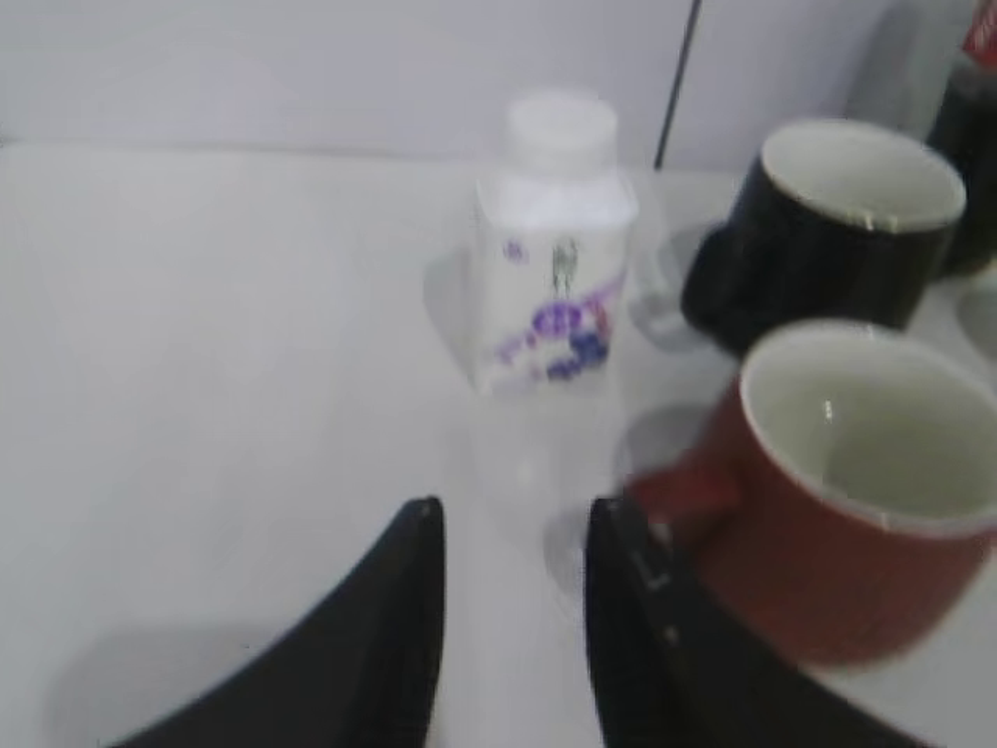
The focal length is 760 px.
The cup seen at x=829, y=502 is located 11.0cm from the end effector's fingertips.
